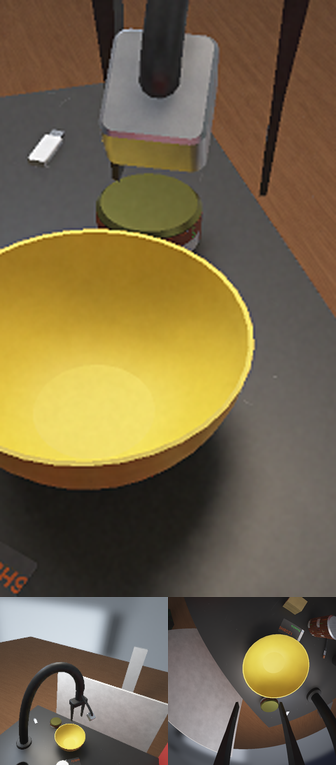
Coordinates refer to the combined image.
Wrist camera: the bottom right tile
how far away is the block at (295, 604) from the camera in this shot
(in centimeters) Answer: 12.8
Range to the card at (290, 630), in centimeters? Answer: 21.0
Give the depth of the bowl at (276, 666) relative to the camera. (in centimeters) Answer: 27.8
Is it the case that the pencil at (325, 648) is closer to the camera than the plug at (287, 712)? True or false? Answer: True.
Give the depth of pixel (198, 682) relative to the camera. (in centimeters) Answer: 51.1
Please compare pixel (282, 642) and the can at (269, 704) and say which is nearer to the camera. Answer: pixel (282, 642)
